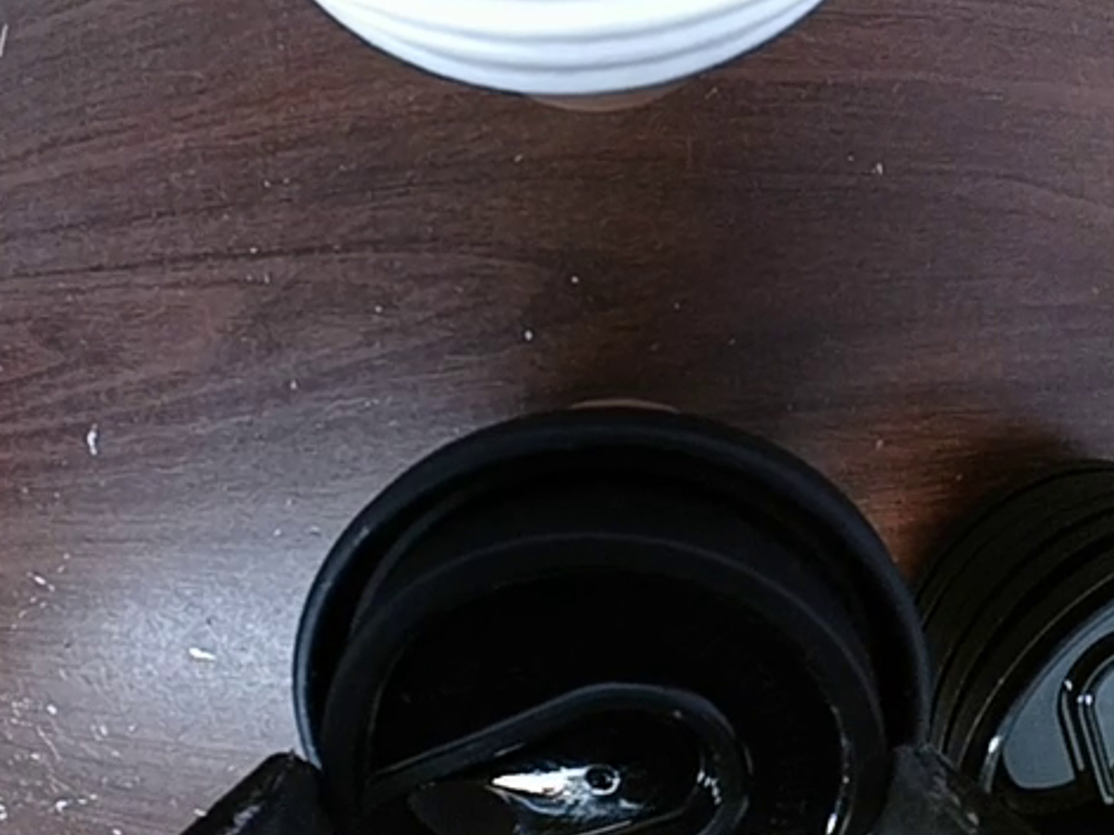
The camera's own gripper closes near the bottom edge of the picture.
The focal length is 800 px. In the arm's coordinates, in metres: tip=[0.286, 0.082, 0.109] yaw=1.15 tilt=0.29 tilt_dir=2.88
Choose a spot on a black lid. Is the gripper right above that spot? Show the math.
Black lid: pixel (613, 698)
Where the gripper would land: (600, 803)
Gap right in the image ≈ 0.002 m
Gap up in the image ≈ 0.018 m
Image right, in the arm's axes = (cos(yaw), sin(yaw)) = (cos(1.15), sin(1.15)) = (0.408, 0.913)
Image up, in the arm's axes = (-sin(yaw), cos(yaw)) = (-0.913, 0.408)
Move = gap right * image right + gap up * image up = 0.002 * (0.408, 0.913) + 0.018 * (-0.913, 0.408) = (-0.016, 0.009) m
Goal = tip + move = (0.286, 0.082) + (-0.016, 0.009) = (0.270, 0.091) m
Distance to move = sqrt((-0.016)^2 + 0.009^2) = 0.018 m
Lined up (within 0.02 m)? 0.018 < 0.02, so yes
